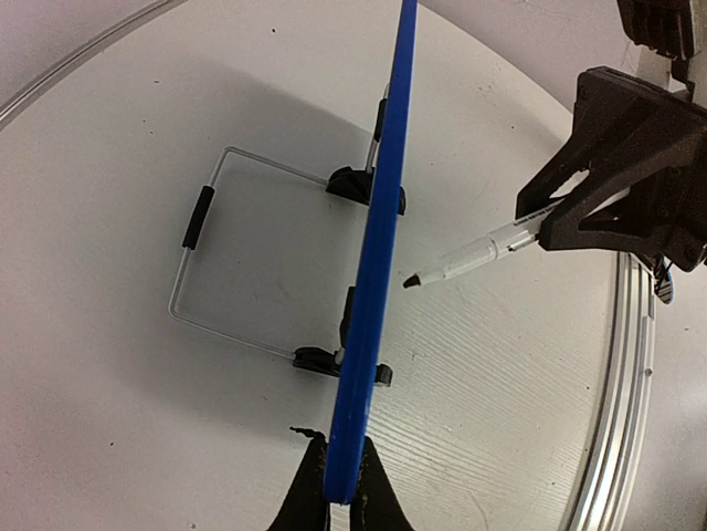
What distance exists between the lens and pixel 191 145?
0.32 meters

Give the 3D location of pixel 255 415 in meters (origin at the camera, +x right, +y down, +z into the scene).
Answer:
(-0.063, 0.111, 0.247)

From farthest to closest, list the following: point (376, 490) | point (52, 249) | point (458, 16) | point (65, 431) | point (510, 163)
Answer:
1. point (458, 16)
2. point (510, 163)
3. point (52, 249)
4. point (65, 431)
5. point (376, 490)

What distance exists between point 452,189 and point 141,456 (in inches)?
14.87

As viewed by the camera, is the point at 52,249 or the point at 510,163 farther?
the point at 510,163

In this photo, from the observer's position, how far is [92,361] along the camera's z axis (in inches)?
8.76

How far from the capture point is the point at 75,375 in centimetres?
21.4

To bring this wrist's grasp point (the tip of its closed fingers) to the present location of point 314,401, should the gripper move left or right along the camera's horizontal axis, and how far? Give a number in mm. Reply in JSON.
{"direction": "left", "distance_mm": 22}

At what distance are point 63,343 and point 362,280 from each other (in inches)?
10.35

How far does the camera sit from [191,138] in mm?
318

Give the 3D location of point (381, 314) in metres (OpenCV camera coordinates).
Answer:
(0.007, 0.011, 0.070)

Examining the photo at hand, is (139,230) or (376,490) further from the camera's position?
(139,230)

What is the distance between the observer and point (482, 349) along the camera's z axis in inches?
12.76

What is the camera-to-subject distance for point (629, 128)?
129mm

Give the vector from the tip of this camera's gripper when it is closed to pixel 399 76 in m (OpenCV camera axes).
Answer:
(0.016, -0.105, 0.007)

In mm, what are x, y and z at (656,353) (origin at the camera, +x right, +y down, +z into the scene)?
(447, 135, 397)

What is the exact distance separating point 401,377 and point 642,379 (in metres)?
0.36

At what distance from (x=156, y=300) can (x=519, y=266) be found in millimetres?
354

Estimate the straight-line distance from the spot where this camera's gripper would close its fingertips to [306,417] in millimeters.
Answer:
177

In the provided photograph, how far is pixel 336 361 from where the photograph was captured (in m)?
0.27

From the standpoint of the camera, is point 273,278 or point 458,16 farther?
point 458,16

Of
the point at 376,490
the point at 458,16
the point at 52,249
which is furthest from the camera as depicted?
the point at 458,16

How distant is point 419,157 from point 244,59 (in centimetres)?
22.9

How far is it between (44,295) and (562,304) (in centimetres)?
50.7

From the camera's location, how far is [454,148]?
1.376 ft

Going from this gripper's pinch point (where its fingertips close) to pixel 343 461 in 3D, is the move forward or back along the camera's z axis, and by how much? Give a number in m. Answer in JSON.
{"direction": "back", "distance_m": 0.033}

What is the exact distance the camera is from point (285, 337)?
10.84 inches
